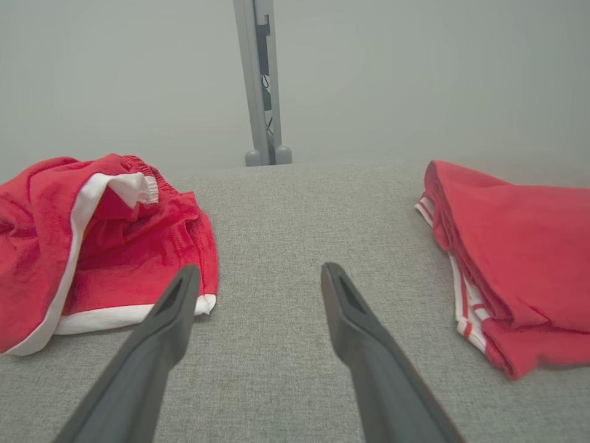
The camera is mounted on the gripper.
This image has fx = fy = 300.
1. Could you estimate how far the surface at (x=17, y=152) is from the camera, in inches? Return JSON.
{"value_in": 27}
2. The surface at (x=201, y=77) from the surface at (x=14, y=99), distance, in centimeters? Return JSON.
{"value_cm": 44}
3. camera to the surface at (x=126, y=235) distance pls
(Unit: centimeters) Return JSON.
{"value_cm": 24}
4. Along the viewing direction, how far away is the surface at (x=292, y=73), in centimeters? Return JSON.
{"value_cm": 66}
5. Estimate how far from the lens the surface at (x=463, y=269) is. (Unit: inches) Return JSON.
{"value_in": 9}
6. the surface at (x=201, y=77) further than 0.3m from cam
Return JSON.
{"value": true}
